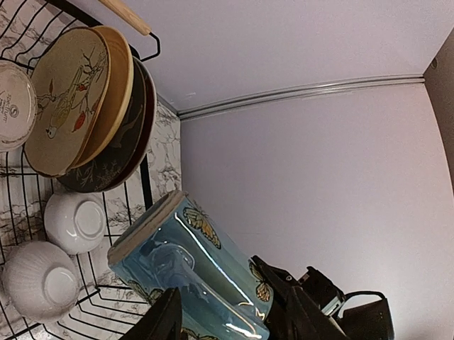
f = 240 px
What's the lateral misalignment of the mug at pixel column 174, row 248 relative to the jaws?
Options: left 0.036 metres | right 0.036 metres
left 0.036 metres
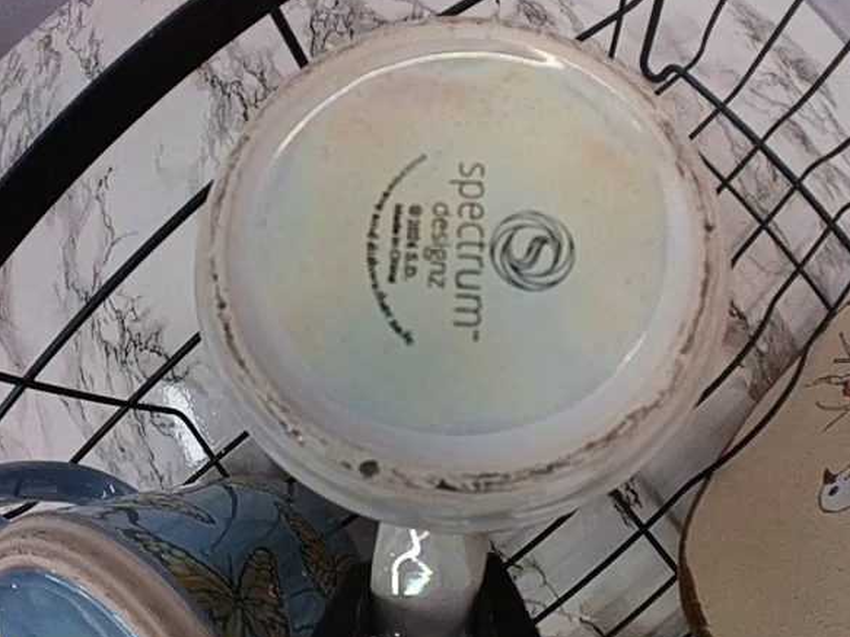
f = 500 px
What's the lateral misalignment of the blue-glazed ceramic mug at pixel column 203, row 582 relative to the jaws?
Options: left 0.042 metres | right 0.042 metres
left 0.042 metres
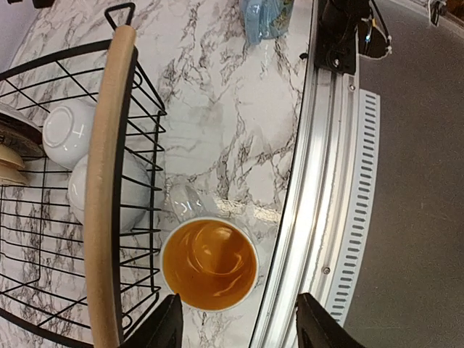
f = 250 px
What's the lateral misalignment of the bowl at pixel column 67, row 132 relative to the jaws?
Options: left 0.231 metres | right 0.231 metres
left 0.231 metres
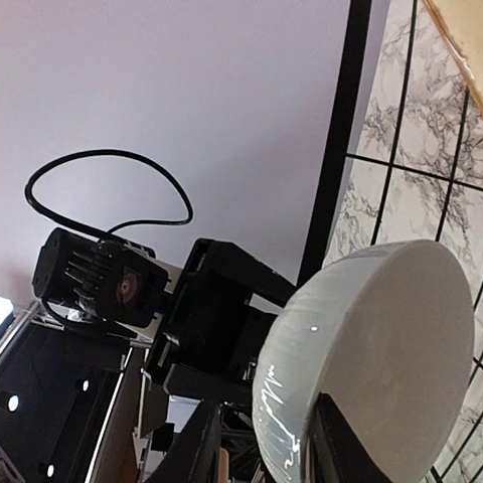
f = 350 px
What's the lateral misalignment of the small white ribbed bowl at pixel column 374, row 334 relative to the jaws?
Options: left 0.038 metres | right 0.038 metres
right 0.038 metres
